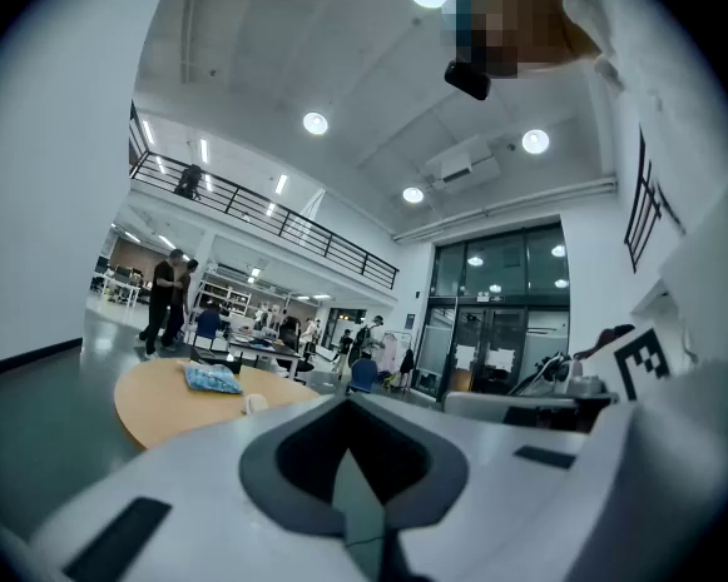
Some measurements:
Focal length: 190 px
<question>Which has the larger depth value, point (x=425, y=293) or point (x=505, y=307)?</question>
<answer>Point (x=425, y=293).</answer>
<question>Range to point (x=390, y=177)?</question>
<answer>491 cm.</answer>
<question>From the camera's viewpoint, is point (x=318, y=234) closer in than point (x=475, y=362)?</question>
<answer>Nope.</answer>
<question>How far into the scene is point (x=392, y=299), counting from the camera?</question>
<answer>575 cm.</answer>
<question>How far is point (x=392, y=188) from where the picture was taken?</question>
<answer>527 cm.</answer>
